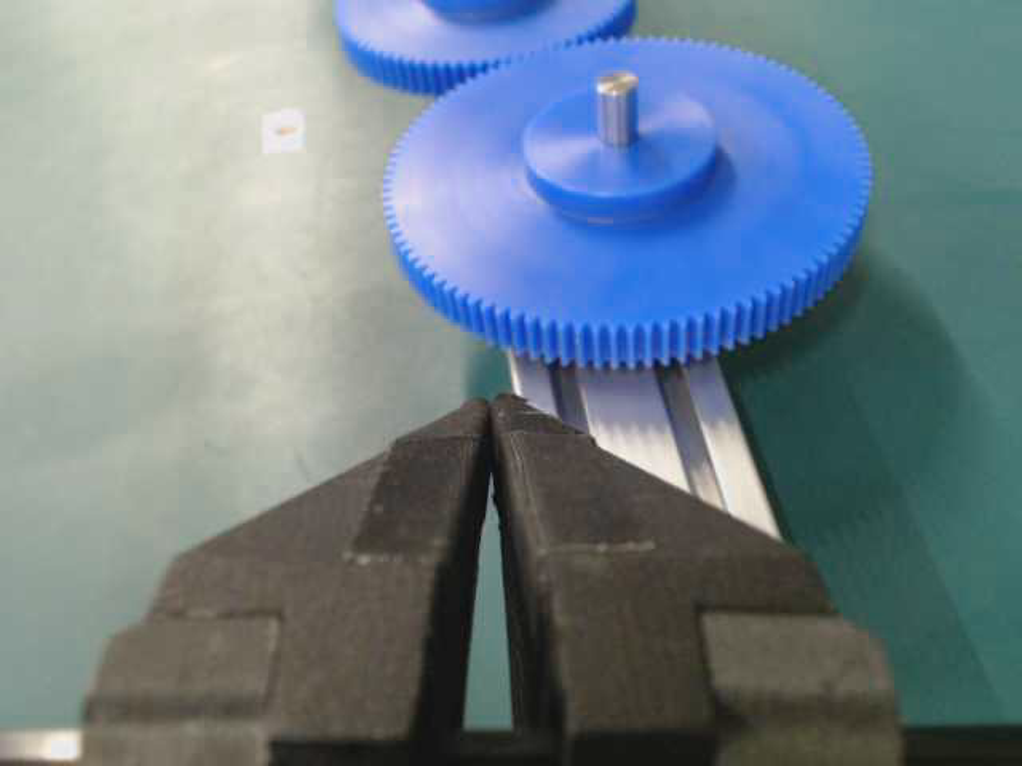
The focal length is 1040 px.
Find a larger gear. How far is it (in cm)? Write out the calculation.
Location: (572, 248)
Edges: (385, 203), (866, 203)
Size in the image = 866 - 385 = 481 px
Actual size ≈ 14.4 cm
Distance from the camera = focal length · actual size / size in the image = 1040 · 14.4 / 481 = 31.1 cm
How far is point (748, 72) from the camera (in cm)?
35.1
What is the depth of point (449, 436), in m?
0.135
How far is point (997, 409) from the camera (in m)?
0.311
